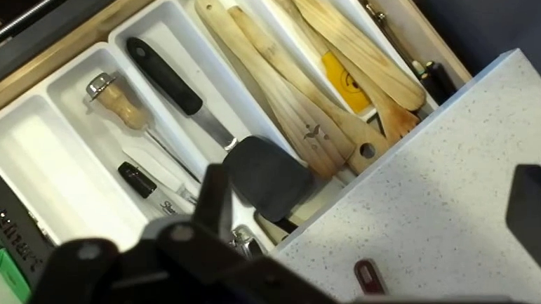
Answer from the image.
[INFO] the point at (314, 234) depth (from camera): 21.0in
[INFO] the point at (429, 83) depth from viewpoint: 27.5in
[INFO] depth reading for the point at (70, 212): 25.6in
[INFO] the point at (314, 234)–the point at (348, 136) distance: 7.2in
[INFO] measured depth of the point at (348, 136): 26.5in
